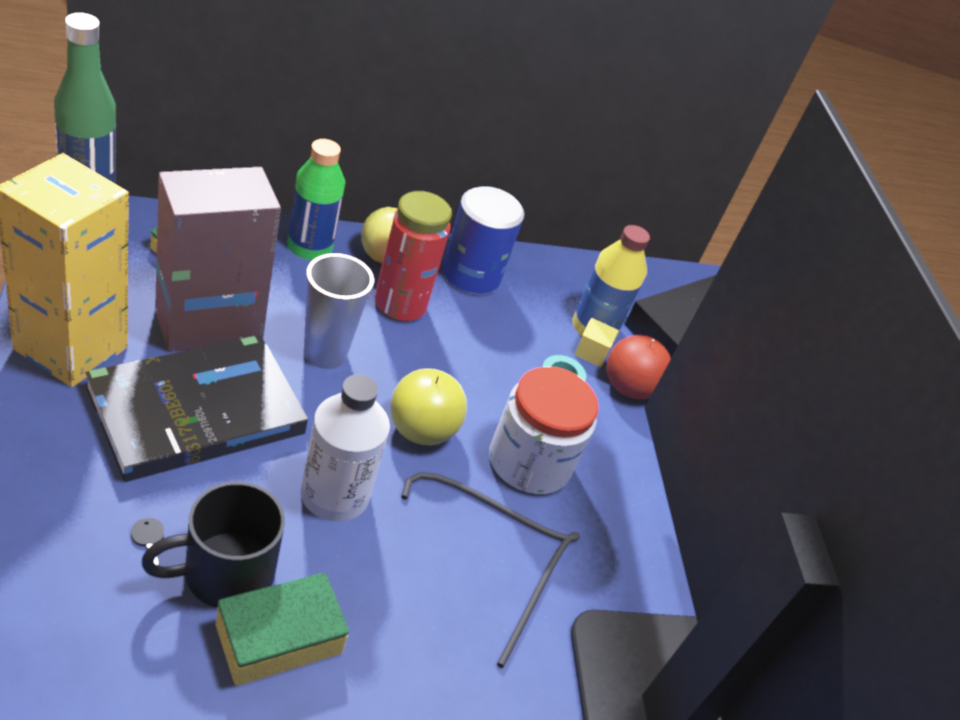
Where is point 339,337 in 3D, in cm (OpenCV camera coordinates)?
(-14.3, -2.3, 102.1)

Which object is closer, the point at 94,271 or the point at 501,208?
the point at 94,271

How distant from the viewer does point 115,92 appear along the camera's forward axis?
1.422 metres

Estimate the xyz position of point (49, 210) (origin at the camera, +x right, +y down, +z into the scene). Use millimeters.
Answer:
(-359, -125, 836)

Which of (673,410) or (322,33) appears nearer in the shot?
(673,410)

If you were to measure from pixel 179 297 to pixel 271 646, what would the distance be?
0.363m

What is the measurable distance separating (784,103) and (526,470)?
10.499 feet

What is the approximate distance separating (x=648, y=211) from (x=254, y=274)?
0.891 m

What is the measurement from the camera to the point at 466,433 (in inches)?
41.02

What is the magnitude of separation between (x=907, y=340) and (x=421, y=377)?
1.608ft

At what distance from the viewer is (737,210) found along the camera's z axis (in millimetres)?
3162

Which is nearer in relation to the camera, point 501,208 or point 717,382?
point 717,382

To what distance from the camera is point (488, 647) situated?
874 millimetres

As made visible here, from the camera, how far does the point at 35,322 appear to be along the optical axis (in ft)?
3.037

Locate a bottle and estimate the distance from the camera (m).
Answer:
(316, 203), 1.114 m

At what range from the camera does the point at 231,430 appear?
3.089ft

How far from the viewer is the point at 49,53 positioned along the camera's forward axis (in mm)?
2841

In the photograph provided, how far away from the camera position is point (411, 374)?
0.996m
